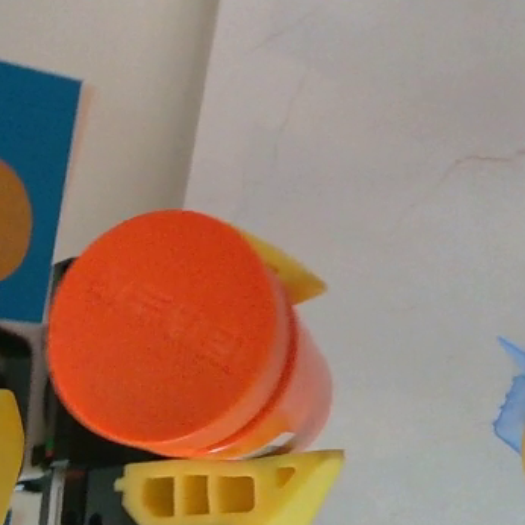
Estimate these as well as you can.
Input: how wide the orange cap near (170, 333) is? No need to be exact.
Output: Side to side, the width of the orange cap near (170, 333) is about 5 centimetres.
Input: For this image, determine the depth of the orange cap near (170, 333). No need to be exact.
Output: The orange cap near (170, 333) appears at a camera distance of 12 centimetres.
